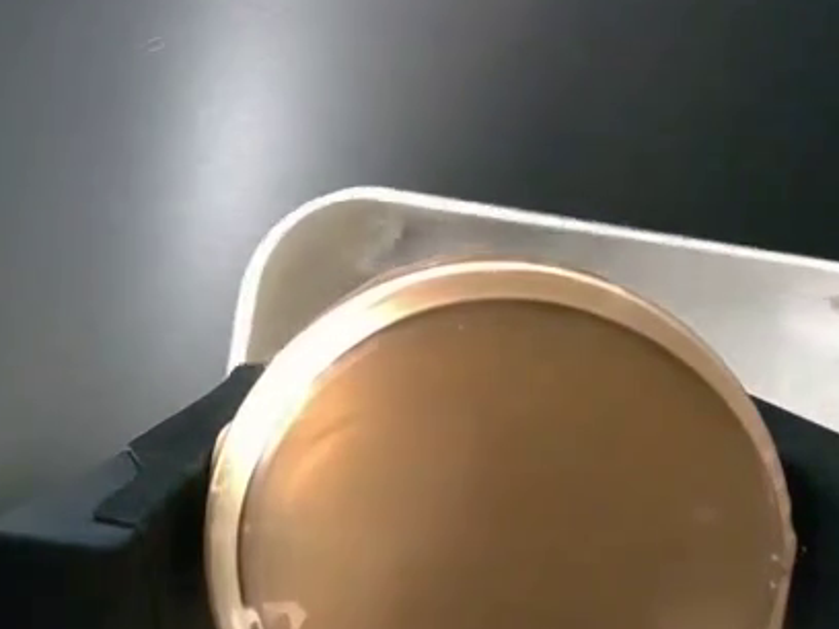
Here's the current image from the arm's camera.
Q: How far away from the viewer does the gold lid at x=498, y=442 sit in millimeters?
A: 69
